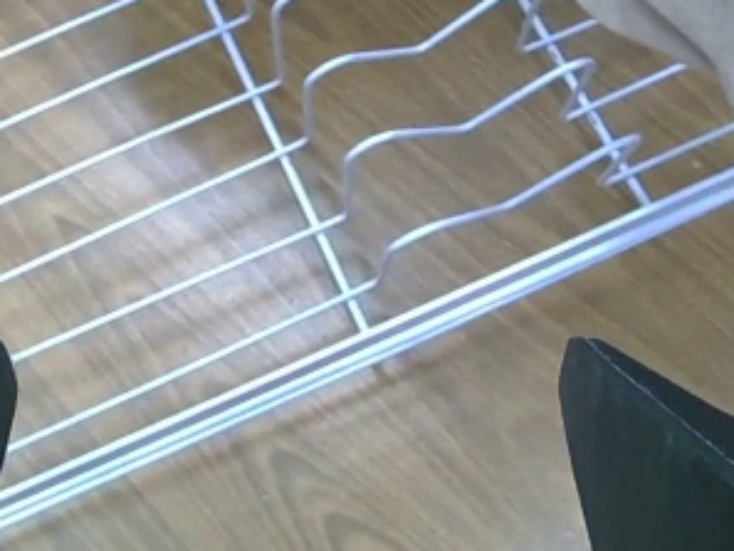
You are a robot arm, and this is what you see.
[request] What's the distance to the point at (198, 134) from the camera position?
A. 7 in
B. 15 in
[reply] B. 15 in
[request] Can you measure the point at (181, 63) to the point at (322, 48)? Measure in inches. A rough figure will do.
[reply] 2 in.
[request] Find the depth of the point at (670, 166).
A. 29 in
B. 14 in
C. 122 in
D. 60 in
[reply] B. 14 in
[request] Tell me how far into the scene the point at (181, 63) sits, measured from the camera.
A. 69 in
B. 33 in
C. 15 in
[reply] C. 15 in
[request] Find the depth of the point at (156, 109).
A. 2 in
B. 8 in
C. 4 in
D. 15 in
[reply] D. 15 in
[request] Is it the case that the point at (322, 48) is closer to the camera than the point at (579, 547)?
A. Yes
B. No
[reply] B. No
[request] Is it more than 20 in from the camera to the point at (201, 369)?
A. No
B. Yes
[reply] A. No
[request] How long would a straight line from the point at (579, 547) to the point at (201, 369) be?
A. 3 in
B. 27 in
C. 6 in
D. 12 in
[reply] C. 6 in
